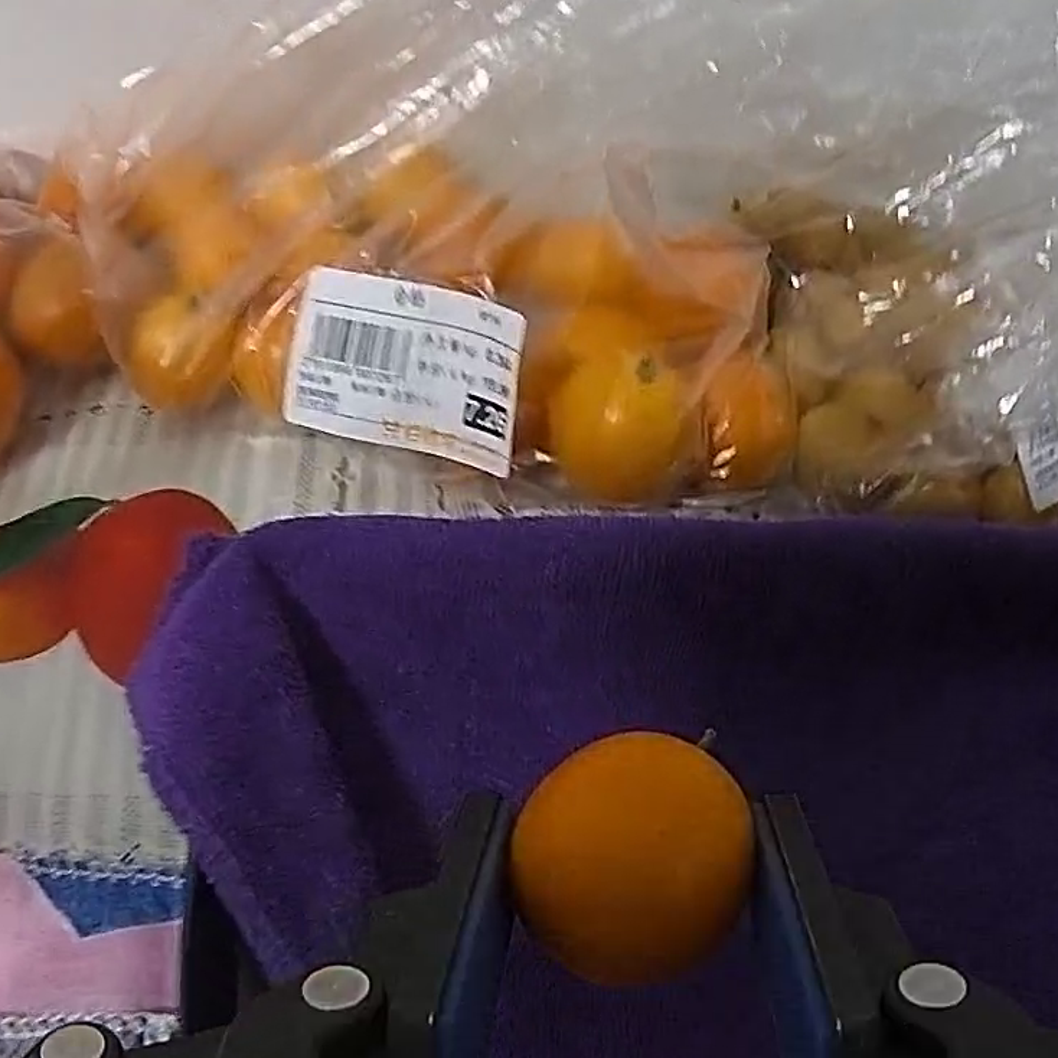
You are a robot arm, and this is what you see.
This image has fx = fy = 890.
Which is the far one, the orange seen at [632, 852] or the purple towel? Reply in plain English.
Checking the orange seen at [632, 852] against the purple towel, the farther from the camera turns out to be the purple towel.

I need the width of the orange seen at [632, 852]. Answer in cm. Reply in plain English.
The true width of the orange seen at [632, 852] is 3.1 cm.

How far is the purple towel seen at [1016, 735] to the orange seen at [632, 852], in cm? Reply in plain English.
In the real scene, the purple towel seen at [1016, 735] and the orange seen at [632, 852] are separated by 12.0 cm, point to point.

